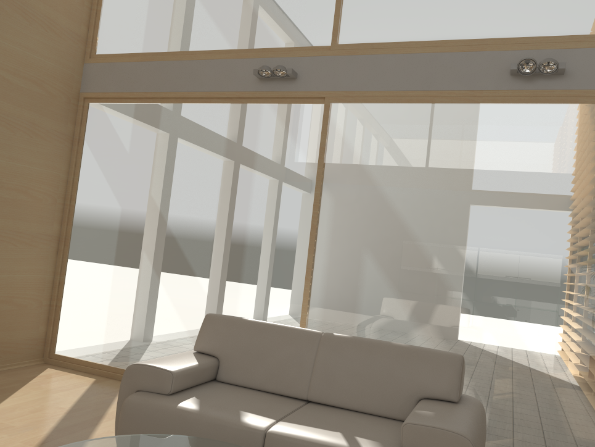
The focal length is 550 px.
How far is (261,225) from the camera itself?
4685mm

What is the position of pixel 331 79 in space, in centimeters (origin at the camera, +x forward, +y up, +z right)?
(454, 120, 28)

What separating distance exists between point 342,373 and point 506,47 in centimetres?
266

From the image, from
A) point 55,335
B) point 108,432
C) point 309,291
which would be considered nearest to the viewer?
point 108,432

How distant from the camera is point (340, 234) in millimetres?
4391

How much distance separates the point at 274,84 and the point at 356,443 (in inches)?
122

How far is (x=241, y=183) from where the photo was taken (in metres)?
4.79

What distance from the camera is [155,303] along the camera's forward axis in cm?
500

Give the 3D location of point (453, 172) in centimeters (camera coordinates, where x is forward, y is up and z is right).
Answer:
(411, 38, 118)

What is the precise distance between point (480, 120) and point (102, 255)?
362 centimetres

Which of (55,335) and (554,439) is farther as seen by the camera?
(55,335)

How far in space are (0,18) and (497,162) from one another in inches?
166

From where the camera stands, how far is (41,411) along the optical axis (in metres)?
3.95

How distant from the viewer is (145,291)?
199 inches

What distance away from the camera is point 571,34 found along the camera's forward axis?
3903 millimetres

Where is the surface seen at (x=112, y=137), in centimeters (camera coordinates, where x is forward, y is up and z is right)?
(536, 84, -181)

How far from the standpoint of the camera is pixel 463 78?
415cm

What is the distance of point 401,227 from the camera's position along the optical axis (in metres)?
4.22

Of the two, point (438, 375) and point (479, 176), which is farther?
point (479, 176)

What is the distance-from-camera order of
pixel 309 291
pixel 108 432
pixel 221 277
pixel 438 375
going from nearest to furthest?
pixel 438 375
pixel 108 432
pixel 309 291
pixel 221 277

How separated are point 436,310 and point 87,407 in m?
2.73

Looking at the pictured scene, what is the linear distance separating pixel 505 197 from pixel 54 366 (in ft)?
14.3

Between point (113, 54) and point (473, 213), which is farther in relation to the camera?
point (113, 54)
